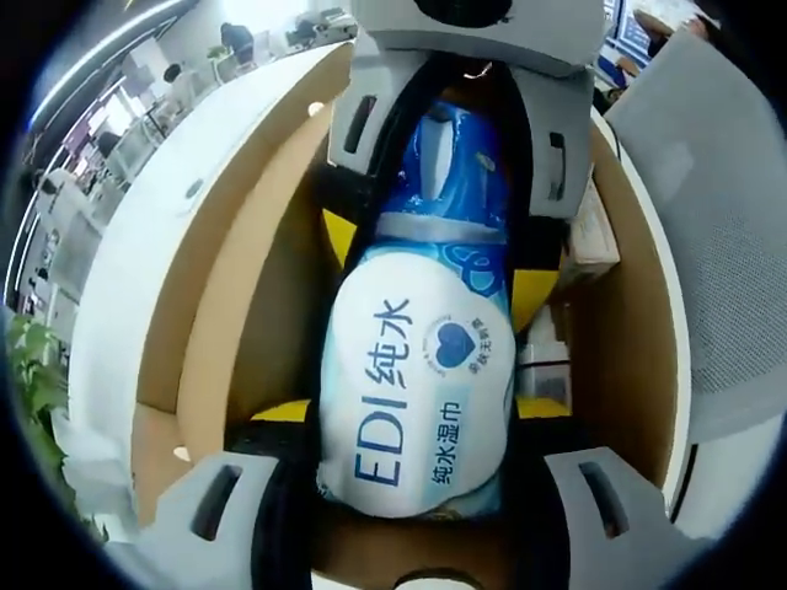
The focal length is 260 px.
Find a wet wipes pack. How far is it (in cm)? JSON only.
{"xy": [419, 353], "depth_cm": 9.4}
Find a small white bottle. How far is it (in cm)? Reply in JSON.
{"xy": [542, 359], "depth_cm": 11.6}
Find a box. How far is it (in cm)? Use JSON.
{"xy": [247, 355], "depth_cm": 7.5}
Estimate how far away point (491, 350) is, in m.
0.091
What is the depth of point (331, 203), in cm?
11.2
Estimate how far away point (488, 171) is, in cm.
13.7
